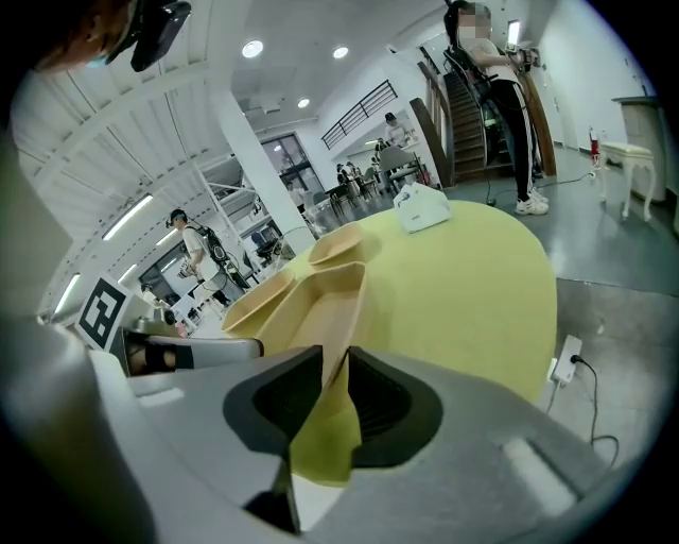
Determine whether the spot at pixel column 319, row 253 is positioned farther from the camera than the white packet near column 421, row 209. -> Yes
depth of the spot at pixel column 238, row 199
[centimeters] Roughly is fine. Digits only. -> 179
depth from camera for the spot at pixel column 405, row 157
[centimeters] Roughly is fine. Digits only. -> 163
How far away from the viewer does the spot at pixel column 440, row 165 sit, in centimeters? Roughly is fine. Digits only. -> 174
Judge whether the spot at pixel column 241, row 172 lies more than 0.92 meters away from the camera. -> Yes
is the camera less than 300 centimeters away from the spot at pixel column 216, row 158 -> Yes
